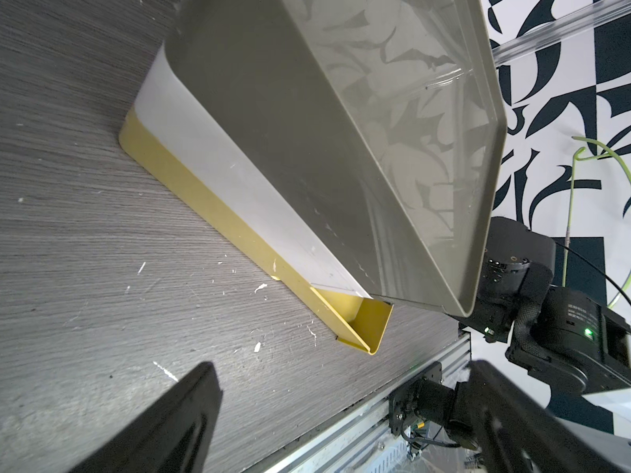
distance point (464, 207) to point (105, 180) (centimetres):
27.1
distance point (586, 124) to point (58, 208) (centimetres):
91.8
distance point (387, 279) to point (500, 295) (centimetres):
12.9
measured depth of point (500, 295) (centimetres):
21.9
